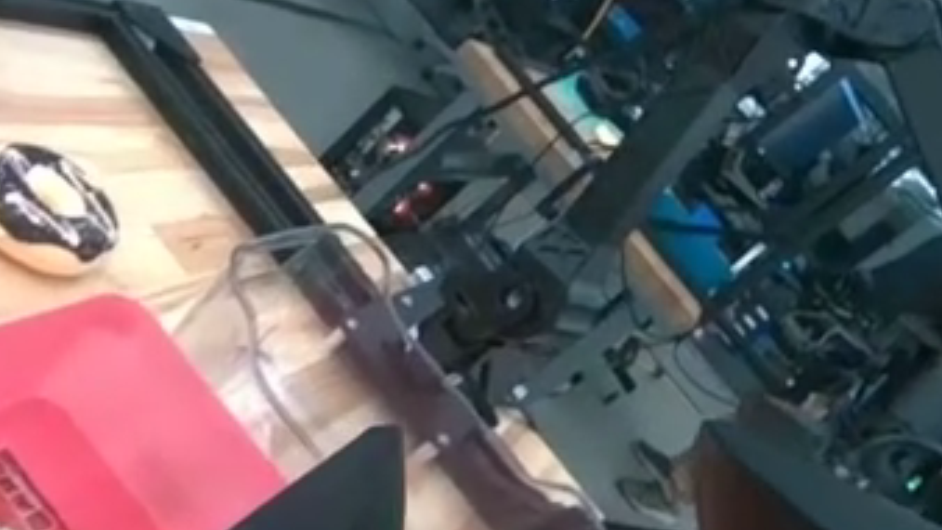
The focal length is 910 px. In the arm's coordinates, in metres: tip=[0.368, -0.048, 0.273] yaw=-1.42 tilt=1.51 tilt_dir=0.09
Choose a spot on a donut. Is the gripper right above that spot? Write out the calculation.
Donut: pixel (43, 218)
Going straight down, the gripper lands: below the picture
Error right in the picture ≈ -0.093 m
Error up in the picture ≈ 0.359 m
Picture right, in the arm's axes = (cos(yaw), sin(yaw)) = (cos(-1.42), sin(-1.42)) = (0.150, -0.989)
Picture up, in the arm's axes = (-sin(yaw), cos(yaw)) = (0.989, 0.150)
Move = error right · picture right + error up · picture up = -0.093 · (0.150, -0.989) + 0.359 · (0.989, 0.150) = (0.341, 0.146) m
Goal = tip + move = (0.368, -0.048) + (0.341, 0.146) = (0.709, 0.098) m
Length of the move = √(0.341² + 0.146²) = 0.371 m
Lined up (within 0.02 m)? 0.371 ≥ 0.02, so no
